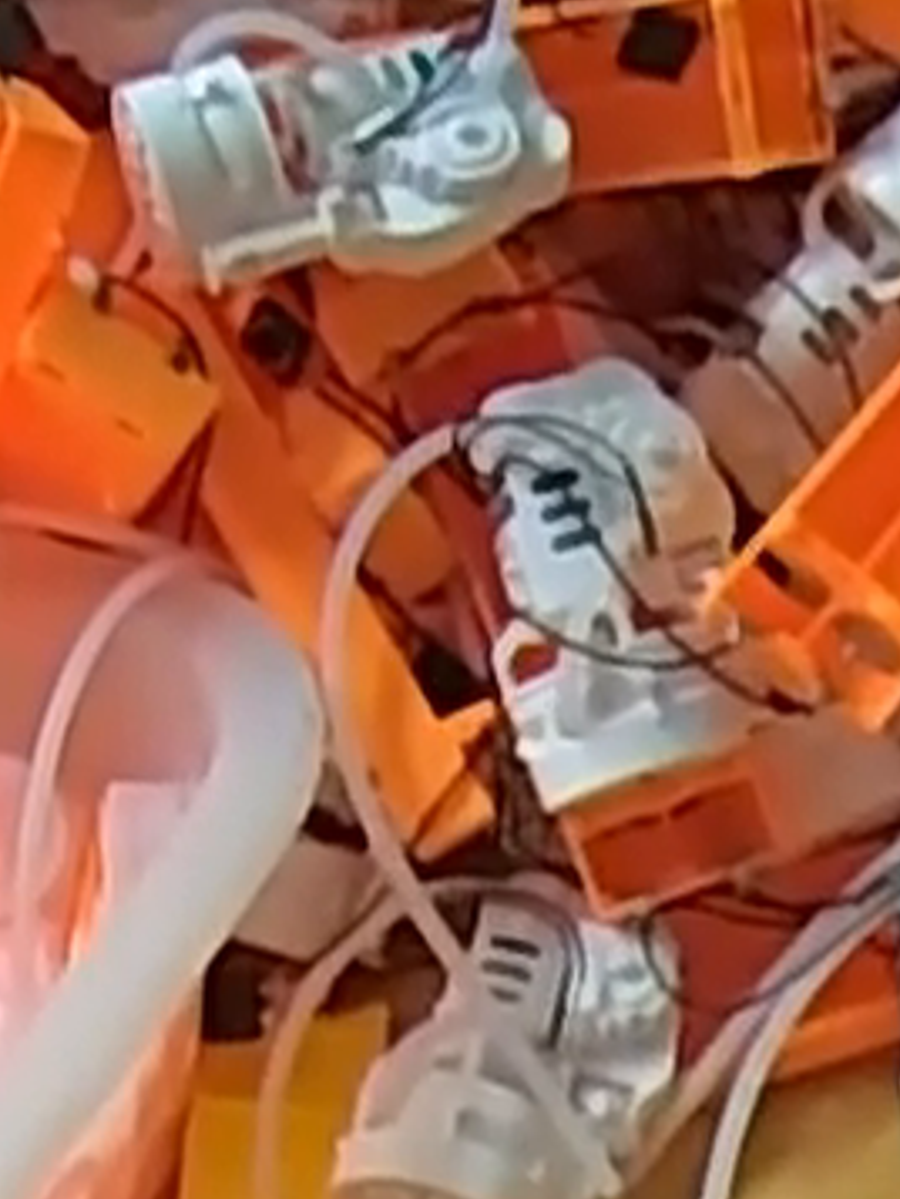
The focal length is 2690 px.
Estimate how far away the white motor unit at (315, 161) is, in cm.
43.8
